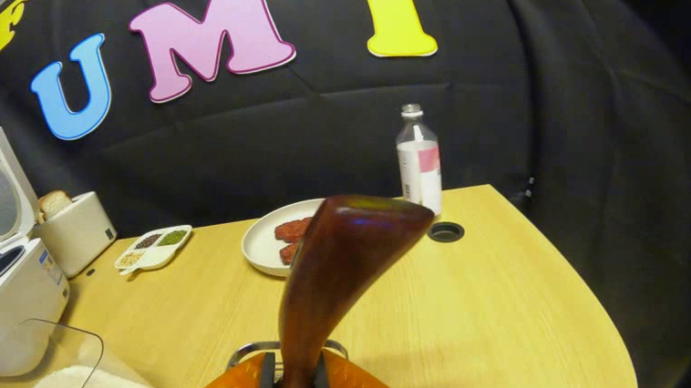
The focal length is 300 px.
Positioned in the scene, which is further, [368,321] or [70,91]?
[70,91]

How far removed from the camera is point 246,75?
0.549 m

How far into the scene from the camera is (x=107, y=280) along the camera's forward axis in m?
0.410

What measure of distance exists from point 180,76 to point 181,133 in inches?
6.07

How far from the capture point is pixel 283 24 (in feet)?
1.677

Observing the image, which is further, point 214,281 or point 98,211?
point 98,211

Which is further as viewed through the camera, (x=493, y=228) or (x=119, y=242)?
(x=119, y=242)

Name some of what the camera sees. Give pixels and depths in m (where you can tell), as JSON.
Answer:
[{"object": "small divided dish", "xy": [153, 248], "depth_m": 0.486}, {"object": "chopstick holder", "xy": [245, 349]}, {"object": "wooden table", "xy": [481, 325], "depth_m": 0.231}, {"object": "dark wooden spoon", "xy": [345, 271], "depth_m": 0.080}, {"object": "white appliance", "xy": [76, 231], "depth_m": 0.458}, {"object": "bottle", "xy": [419, 161], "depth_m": 0.392}]

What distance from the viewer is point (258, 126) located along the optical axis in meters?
0.594

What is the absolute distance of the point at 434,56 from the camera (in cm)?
55.6

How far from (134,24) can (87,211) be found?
55.7 cm

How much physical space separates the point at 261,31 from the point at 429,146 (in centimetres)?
44.1

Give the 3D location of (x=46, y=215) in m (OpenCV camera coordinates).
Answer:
(-0.661, 0.030, 0.395)

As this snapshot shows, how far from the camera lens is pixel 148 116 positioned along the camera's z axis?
0.557 meters

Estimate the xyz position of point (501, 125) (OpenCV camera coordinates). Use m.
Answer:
(0.387, -0.196, 0.623)

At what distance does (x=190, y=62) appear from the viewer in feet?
1.713

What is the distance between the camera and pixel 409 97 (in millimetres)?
590

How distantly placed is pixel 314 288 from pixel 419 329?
0.703 feet
